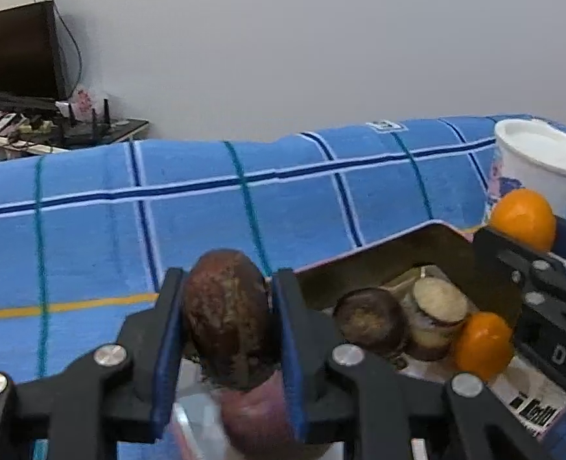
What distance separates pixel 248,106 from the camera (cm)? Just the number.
132.6
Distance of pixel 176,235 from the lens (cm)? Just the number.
27.3
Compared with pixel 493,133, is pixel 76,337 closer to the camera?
Yes.
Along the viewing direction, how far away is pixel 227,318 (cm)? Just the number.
9.6
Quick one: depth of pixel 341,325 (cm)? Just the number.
20.8
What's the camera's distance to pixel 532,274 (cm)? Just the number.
12.8
